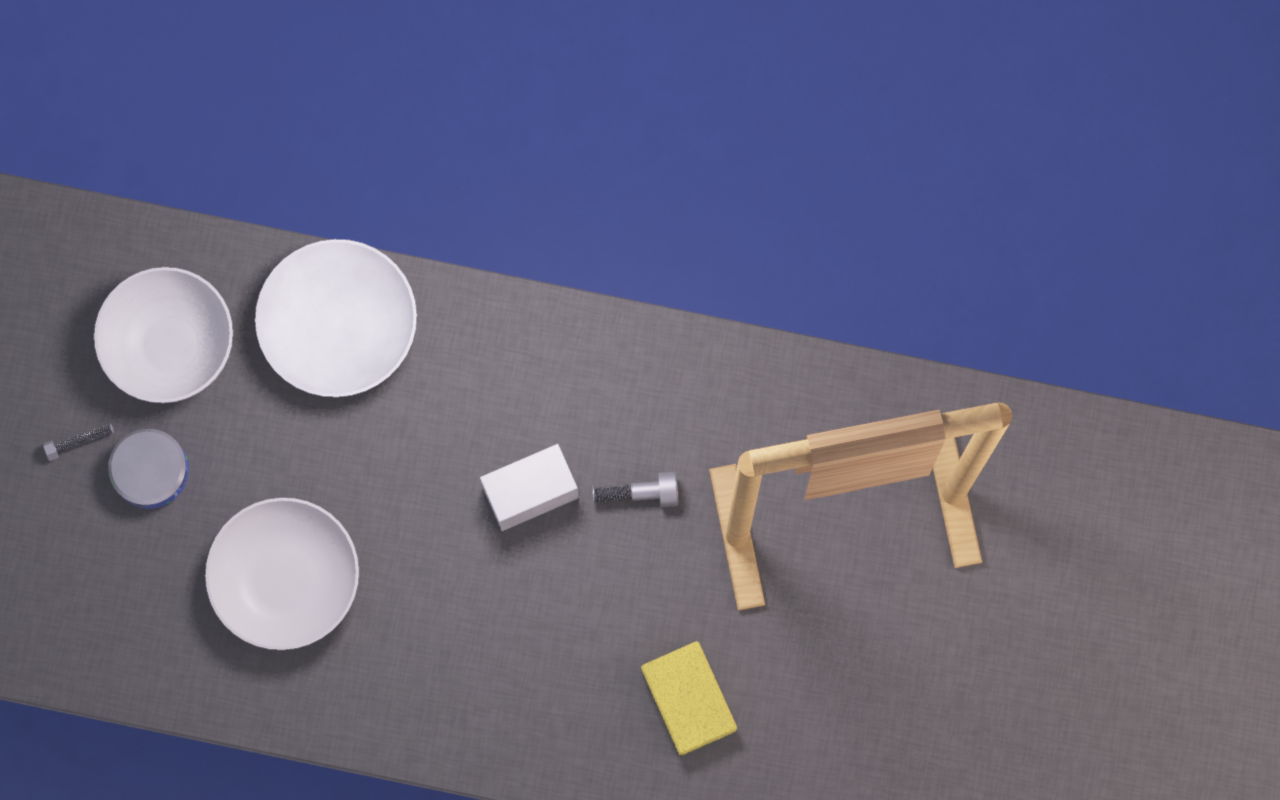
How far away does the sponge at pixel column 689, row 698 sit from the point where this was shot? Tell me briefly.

3.45 metres, roughly.

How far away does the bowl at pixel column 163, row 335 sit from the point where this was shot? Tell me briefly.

3.56 metres, roughly.

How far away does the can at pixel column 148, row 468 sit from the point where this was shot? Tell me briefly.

3.50 metres, roughly.

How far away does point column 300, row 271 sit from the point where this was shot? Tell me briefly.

3.55 metres, roughly.

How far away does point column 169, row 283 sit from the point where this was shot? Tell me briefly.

3.54 metres, roughly.

